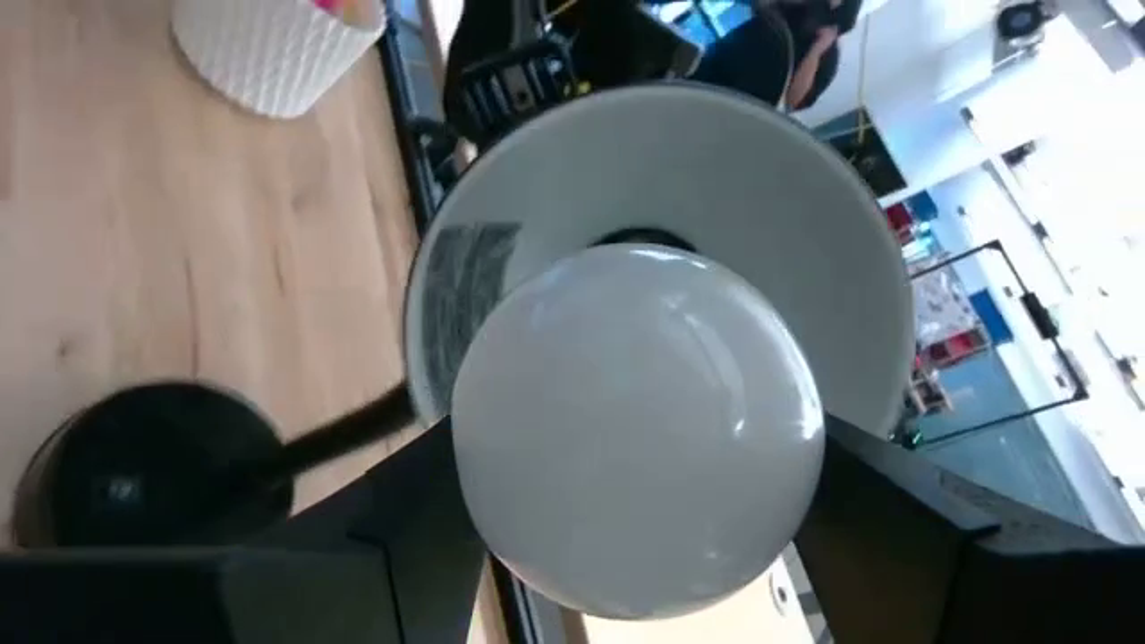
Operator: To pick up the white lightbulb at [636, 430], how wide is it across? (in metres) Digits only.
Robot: 0.051
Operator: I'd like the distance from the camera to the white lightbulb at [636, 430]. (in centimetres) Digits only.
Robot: 7.5
